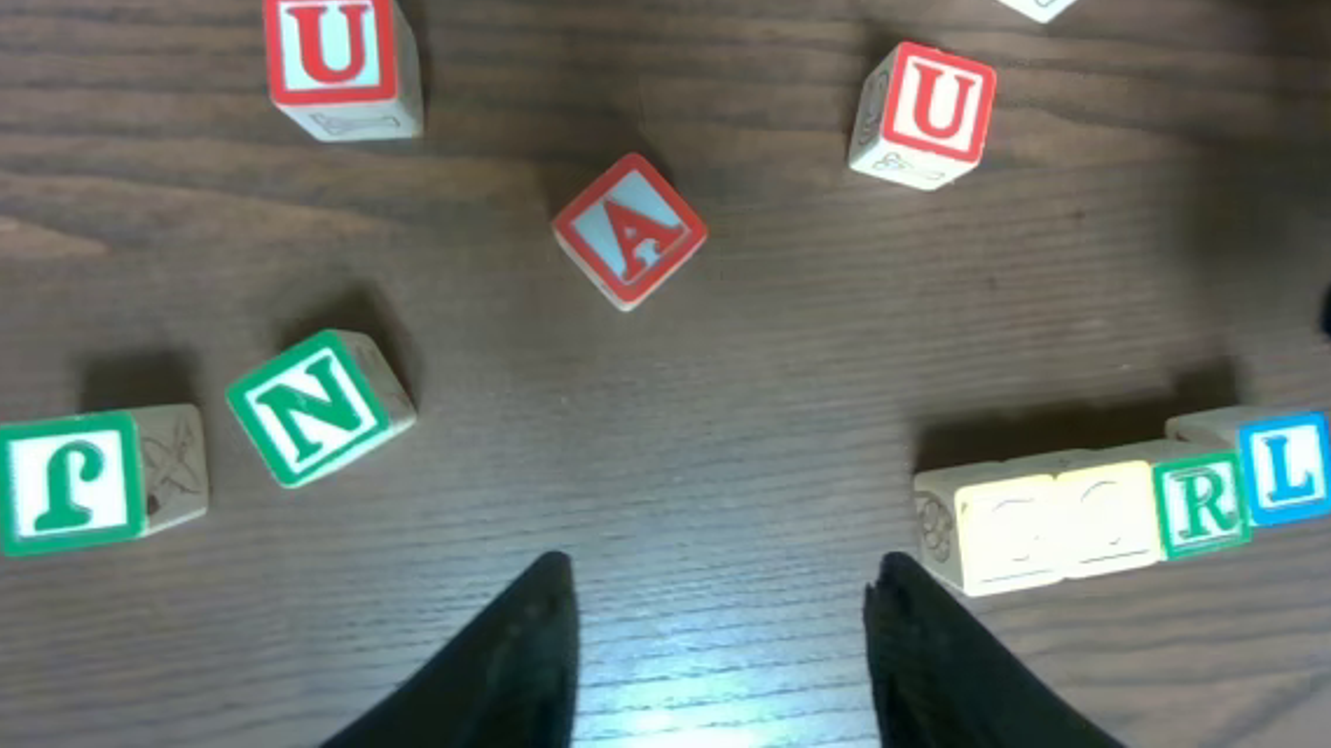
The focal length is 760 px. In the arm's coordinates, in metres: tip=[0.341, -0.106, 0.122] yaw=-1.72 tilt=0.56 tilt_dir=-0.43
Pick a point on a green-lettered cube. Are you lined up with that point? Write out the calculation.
Green-lettered cube: pixel (323, 405)
Going straight down, the gripper lands at: (636, 479)
Error right in the picture: about -0.078 m
Error up in the picture: about 0.022 m
Picture right, in the arm's axes = (cos(yaw), sin(yaw)) = (cos(-1.72), sin(-1.72)) = (-0.149, -0.989)
Picture up, in the arm's axes = (-sin(yaw), cos(yaw)) = (0.989, -0.149)
Move = error right * picture right + error up * picture up = -0.078 * (-0.149, -0.989) + 0.022 * (0.989, -0.149) = (0.033, 0.074) m
Target = tip + move = (0.341, -0.106) + (0.033, 0.074) = (0.374, -0.032) m
Distance to move = sqrt(0.033^2 + 0.074^2) = 0.081 m
Lined up (within 0.02 m)? 0.081 >= 0.02, so no
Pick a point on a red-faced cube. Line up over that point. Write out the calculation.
Red-faced cube: pixel (630, 232)
Going straight down, the gripper lands at: (636, 479)
Error right in the picture: about -0.005 m
Error up in the picture: about 0.066 m
Picture right, in the arm's axes = (cos(yaw), sin(yaw)) = (cos(-1.72), sin(-1.72)) = (-0.149, -0.989)
Picture up, in the arm's axes = (-sin(yaw), cos(yaw)) = (0.989, -0.149)
Move = error right * picture right + error up * picture up = -0.005 * (-0.149, -0.989) + 0.066 * (0.989, -0.149) = (0.066, -0.005) m
Target = tip + move = (0.341, -0.106) + (0.066, -0.005) = (0.407, -0.111) m
Distance to move = sqrt(0.066^2 + (-0.005)^2) = 0.066 m
Lined up before the move (within 0.02 m)? 0.066 >= 0.02, so no
